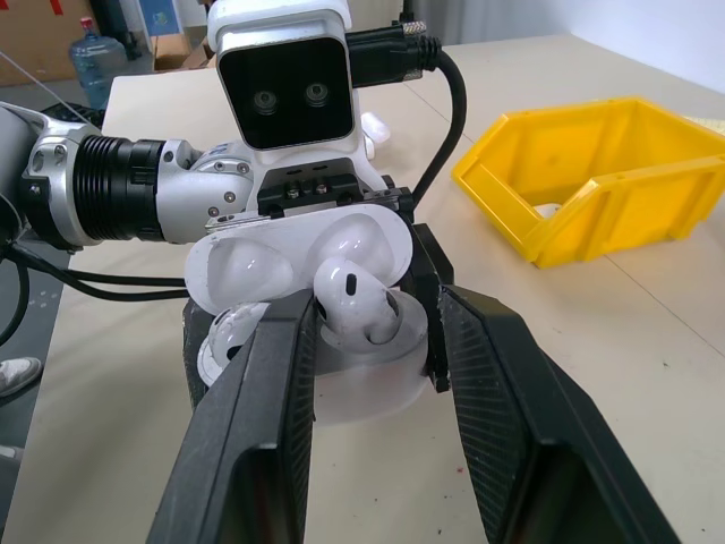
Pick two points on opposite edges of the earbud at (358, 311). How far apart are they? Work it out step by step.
True span ≈ 2.1 cm
Opposite edges: (348, 261), (366, 350)
Apparent span = √((366 - 348)² + (350 - 261)²) = 91 px
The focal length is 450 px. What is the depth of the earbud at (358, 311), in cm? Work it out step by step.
Distance from the camera = focal length × true span / apparent span = 450 × 2.1 / 91 = 10.4 cm
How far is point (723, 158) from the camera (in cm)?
33.6
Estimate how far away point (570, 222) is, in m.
0.312
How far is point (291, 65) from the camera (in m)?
0.136
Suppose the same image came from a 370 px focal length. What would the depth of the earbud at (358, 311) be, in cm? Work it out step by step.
Distance from the camera = focal length × true span / apparent span = 370 × 2.1 / 91 = 8.5 cm
